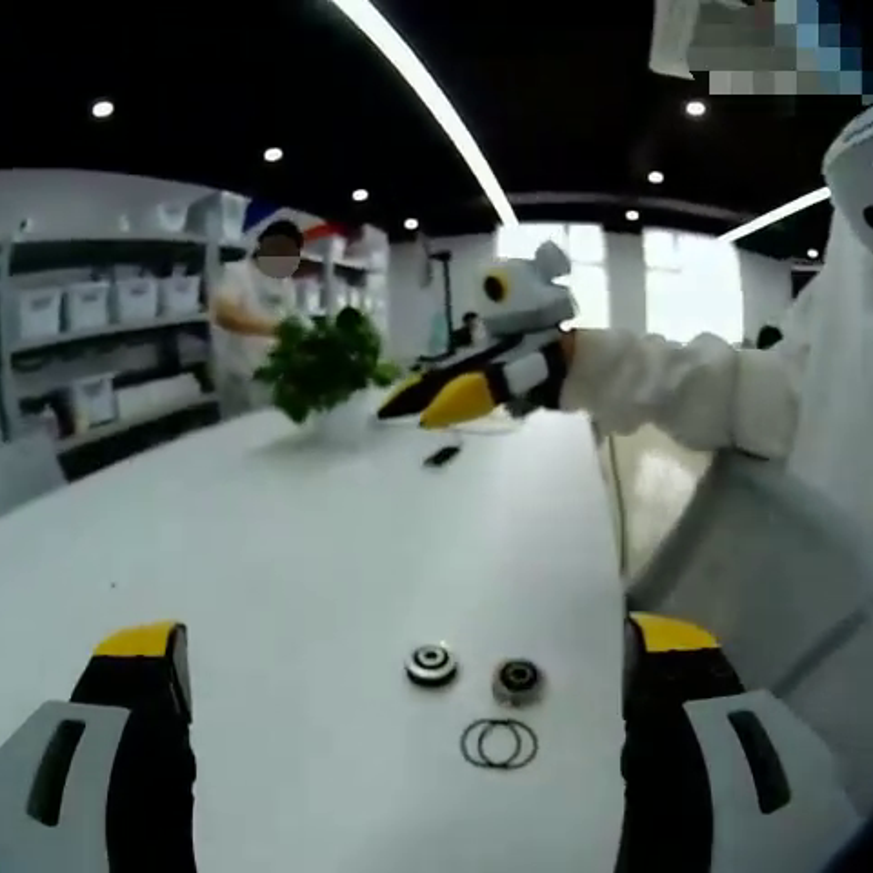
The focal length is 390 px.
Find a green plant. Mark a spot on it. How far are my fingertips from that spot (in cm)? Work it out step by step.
Where the fingertips would meet: pixel (410, 628), depth ≈ 11.6 cm
Green plant: pixel (321, 362), depth ≈ 83.4 cm
Forward = object depth − fingertip depth = 83.4 − 11.6 = 71.8 cm
Right of the fingertips ≈ -17.9 cm
Down from the fingertips ≈ -24.6 cm
Distance = √(forward² + right² + down²) = √(71.8² + (-17.9)² + (-24.6)²) = 78.0 cm
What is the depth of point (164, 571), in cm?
42.7
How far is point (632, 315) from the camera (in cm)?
431.0
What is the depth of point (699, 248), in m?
3.580
